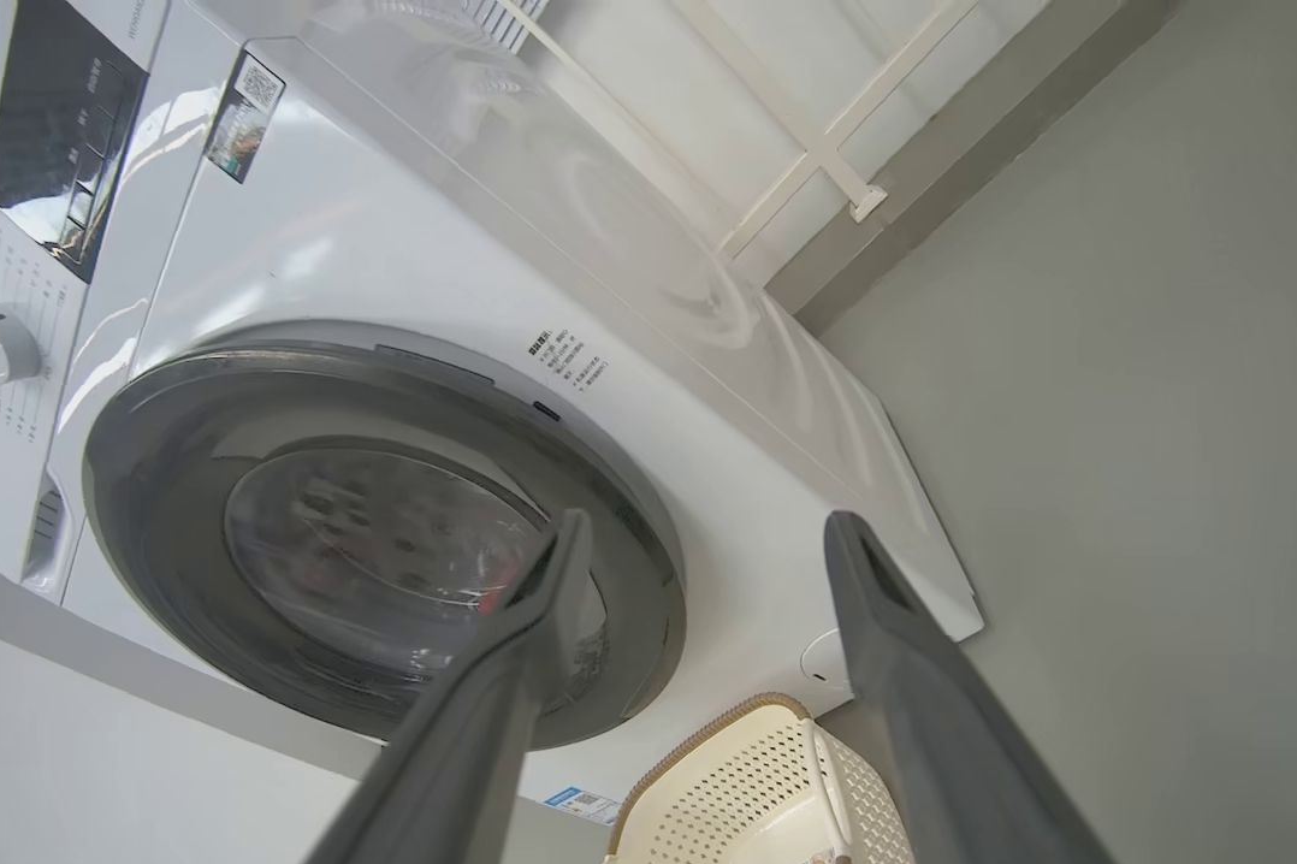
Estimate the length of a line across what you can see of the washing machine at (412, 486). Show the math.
Physical span ≈ 65.8 cm
Edge pixels: (311, 715), (577, 118)
Apparent span = √((577 − 311)² + (715 − 118)²) = 654 px
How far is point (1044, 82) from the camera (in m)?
0.950
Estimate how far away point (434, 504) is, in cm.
52.7
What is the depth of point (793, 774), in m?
0.620
